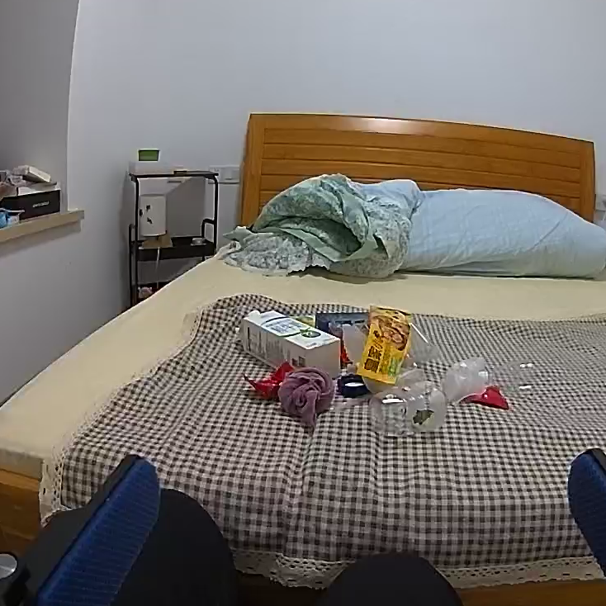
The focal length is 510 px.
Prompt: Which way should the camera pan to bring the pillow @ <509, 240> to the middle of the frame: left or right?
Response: right

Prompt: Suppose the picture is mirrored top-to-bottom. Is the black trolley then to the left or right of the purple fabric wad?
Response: left

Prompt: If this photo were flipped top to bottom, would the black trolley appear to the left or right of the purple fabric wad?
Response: left

